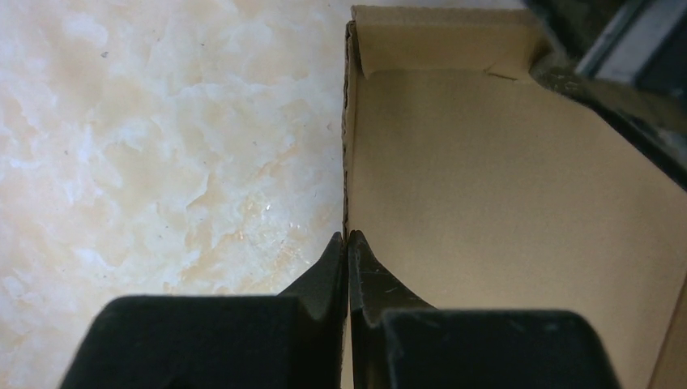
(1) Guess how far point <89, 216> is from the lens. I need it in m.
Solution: About 0.213 m.
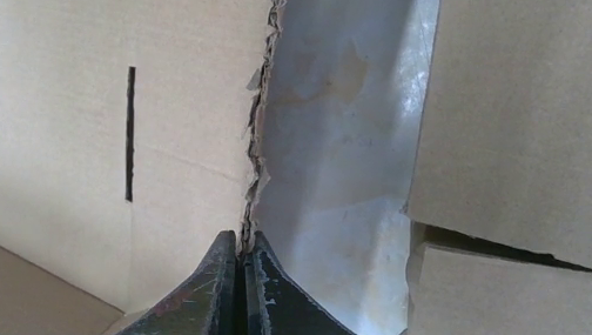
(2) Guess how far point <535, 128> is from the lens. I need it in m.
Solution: About 0.124 m.
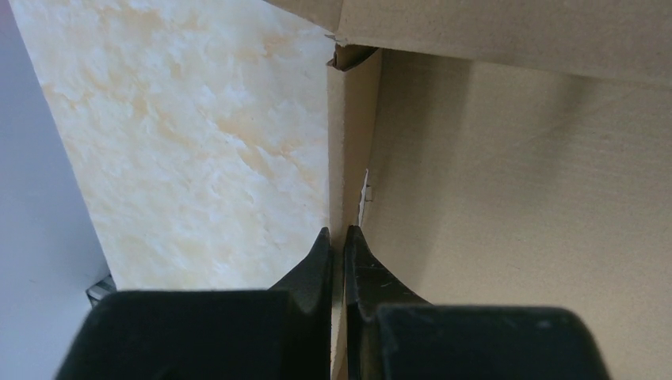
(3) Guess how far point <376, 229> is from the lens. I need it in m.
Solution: About 0.188 m.
